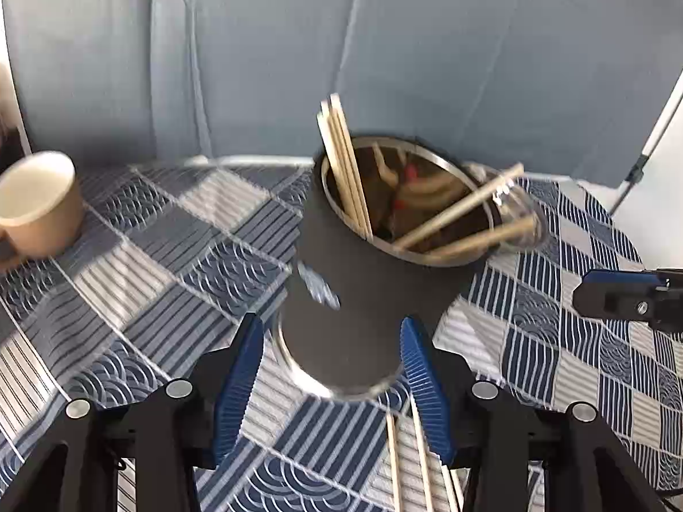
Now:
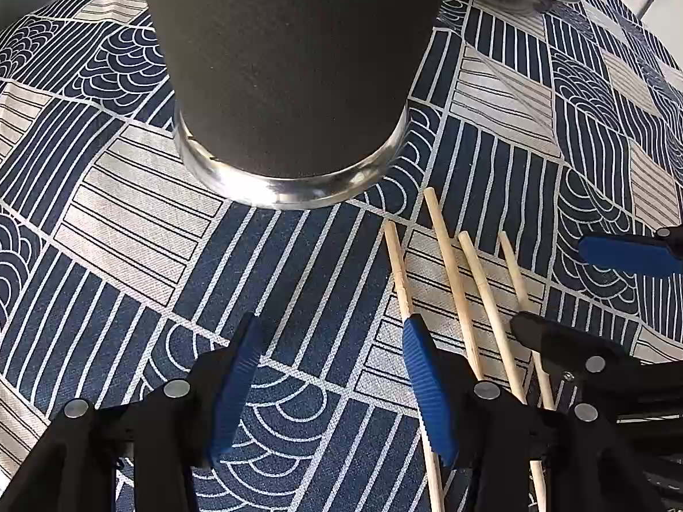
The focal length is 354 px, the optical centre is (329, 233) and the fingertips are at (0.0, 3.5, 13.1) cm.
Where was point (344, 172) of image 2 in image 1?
[369, 384]
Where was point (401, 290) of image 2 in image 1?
[393, 452]
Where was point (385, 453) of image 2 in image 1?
out of view
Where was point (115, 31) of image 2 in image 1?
[220, 238]
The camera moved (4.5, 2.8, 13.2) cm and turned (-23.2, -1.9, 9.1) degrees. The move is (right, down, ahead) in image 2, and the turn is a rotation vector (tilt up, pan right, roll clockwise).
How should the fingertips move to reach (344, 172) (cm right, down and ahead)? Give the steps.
In image 1: (369, 384)
Lens distortion: too large to triangulate
Estimated depth ≈ 14.5 cm
Right of the camera = (x − centre x) × depth / focal length = (344 − 329) × 14.5 / 354 = 0.6 cm
Down from the camera = (y − centre y) × depth / focal length = (172 − 233) × 14.5 / 354 = -2.5 cm
Offset = (right, down, depth) − fingertips = (0.6, -2.5, 14.5) − (0.0, 3.5, 13.1) = (0.6, -6.0, 1.4) cm
Between the fingers? no
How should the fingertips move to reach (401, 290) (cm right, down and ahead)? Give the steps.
In image 1: (393, 452)
Lens distortion: too large to triangulate
Estimated depth ≈ 13.5 cm
Right of the camera = (x − centre x) × depth / focal length = (401 − 329) × 13.5 / 354 = 2.7 cm
Down from the camera = (y − centre y) × depth / focal length = (290 − 233) × 13.5 / 354 = 2.2 cm
Offset = (right, down, depth) − fingertips = (2.7, 2.2, 13.5) − (0.0, 3.5, 13.1) = (2.7, -1.3, 0.4) cm
Between the fingers? maybe
